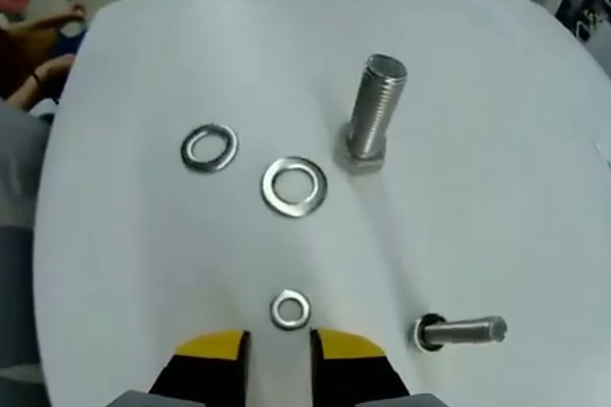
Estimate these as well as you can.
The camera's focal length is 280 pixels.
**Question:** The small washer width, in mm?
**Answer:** Looks like 19 mm.

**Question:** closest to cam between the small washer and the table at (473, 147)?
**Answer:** The small washer sits closer.

